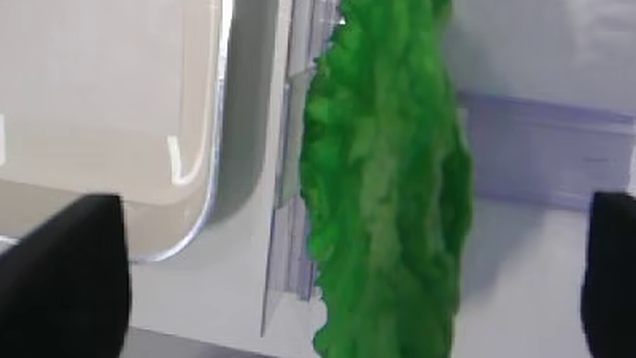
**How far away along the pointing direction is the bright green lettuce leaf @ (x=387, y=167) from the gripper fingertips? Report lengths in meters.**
0.033

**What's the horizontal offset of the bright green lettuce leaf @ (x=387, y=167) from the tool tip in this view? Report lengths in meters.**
right: 0.007

